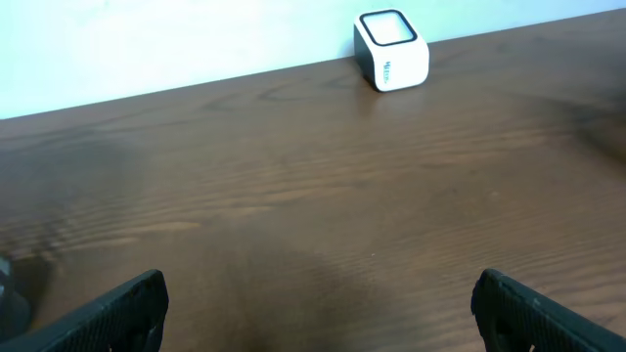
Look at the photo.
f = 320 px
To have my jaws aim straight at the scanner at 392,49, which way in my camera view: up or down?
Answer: Looks like up.
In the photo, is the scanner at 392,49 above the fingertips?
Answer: Yes.
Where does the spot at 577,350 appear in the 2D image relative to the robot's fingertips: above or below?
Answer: In the 2D image, the spot at 577,350 is below the robot's fingertips.
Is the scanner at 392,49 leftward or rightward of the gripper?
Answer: Right for the scanner at 392,49.
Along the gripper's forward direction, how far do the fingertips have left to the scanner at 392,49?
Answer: 40.3 cm more.
